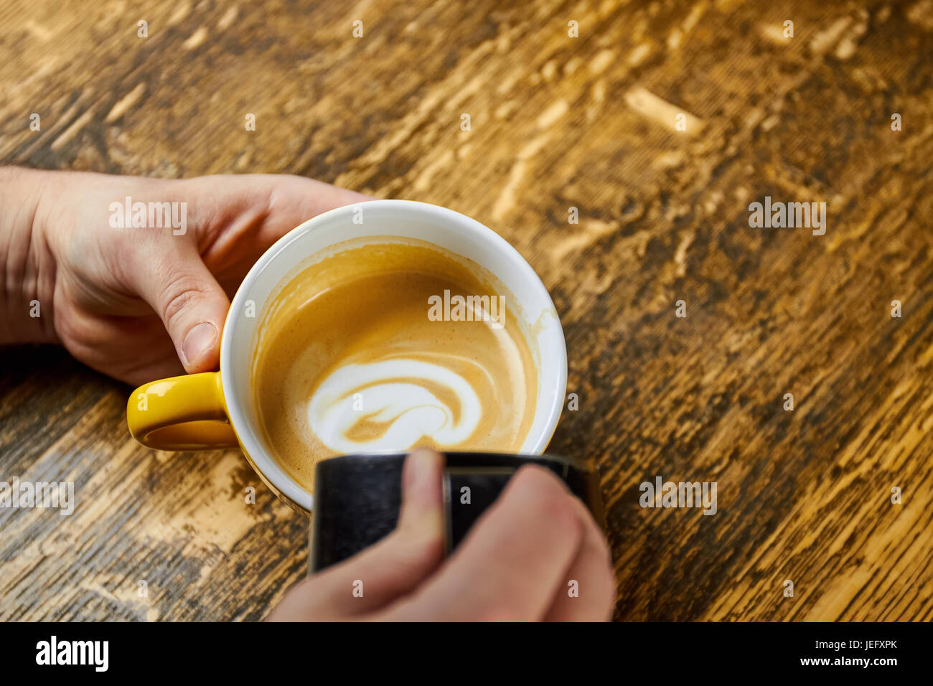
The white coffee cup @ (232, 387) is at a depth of 27.2 cm.
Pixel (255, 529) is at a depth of 35.1 cm.
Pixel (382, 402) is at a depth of 31.1 cm.
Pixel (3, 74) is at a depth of 39.9 cm.
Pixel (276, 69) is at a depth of 40.4 cm.
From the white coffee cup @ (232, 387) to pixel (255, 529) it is 9.8 cm.
